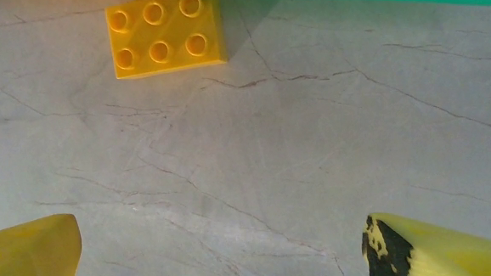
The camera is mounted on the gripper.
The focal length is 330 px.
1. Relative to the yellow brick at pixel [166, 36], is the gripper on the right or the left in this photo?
Right.
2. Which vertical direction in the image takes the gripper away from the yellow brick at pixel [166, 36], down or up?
Down.
